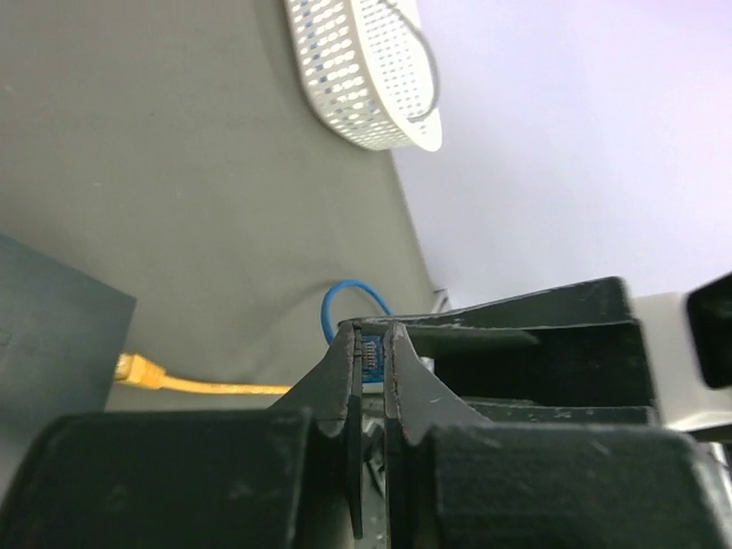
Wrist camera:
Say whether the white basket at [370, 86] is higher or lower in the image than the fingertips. Higher.
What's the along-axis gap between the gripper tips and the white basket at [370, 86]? About 32.5 centimeters.
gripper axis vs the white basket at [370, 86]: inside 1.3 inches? No.
